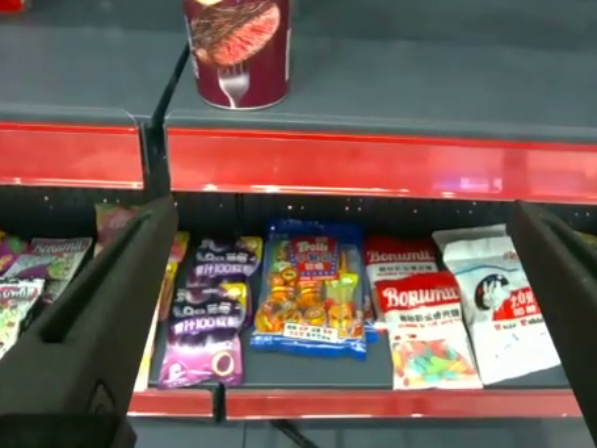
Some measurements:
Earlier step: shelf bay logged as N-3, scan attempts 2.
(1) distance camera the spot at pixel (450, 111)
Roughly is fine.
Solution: 29 cm
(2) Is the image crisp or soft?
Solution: Soft
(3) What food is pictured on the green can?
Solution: The can is maroon, not green, and it shows a piece of meat on a fork.
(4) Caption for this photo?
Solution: A dark gripper reaches toward colorful snack packets on a store shelf.
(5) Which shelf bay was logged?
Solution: The logged shelf bay was N-3.
